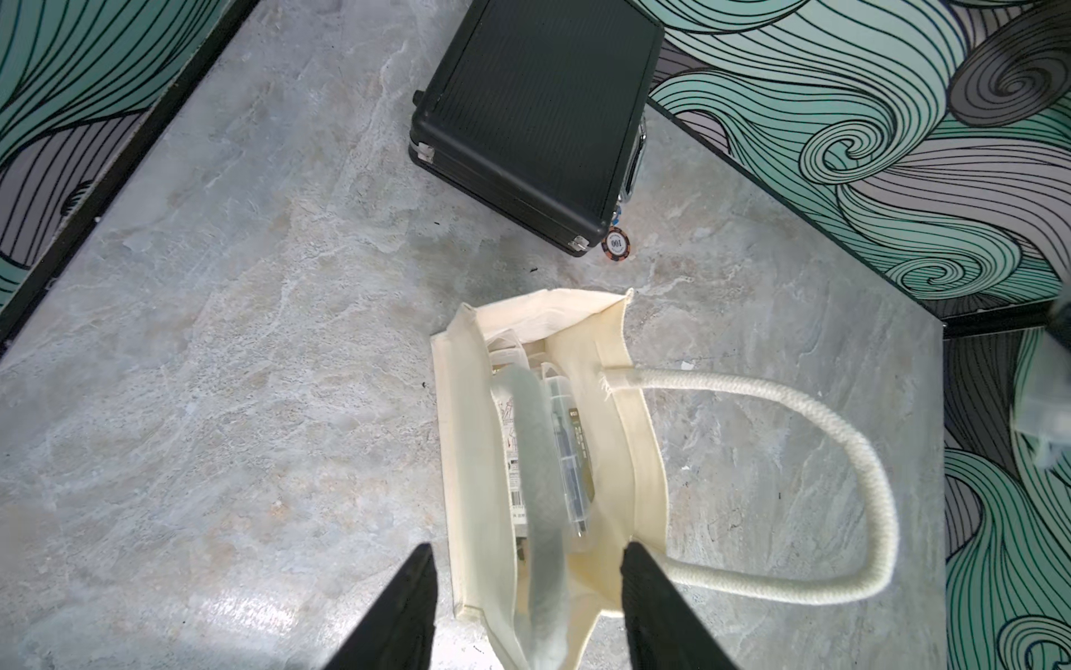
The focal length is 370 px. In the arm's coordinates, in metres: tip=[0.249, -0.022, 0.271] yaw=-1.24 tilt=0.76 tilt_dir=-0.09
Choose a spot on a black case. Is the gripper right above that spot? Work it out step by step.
Black case: at (530, 108)
Spot straight below the gripper: (423, 463)
Error right in the image ≈ 0.082 m
Error up in the image ≈ 0.326 m
Image right, in the arm's axes = (cos(yaw), sin(yaw)) = (cos(-1.24), sin(-1.24)) = (0.325, -0.946)
Image up, in the arm's axes = (-sin(yaw), cos(yaw)) = (0.946, 0.325)
Move = error right × image right + error up × image up = 0.082 × (0.325, -0.946) + 0.326 × (0.946, 0.325) = (0.335, 0.028) m
New position = tip + move = (0.249, -0.022) + (0.335, 0.028) = (0.584, 0.006) m
Distance to move = √(0.335² + 0.028²) = 0.336 m
Lined up (within 0.02 m)? 0.336 ≥ 0.02, so no
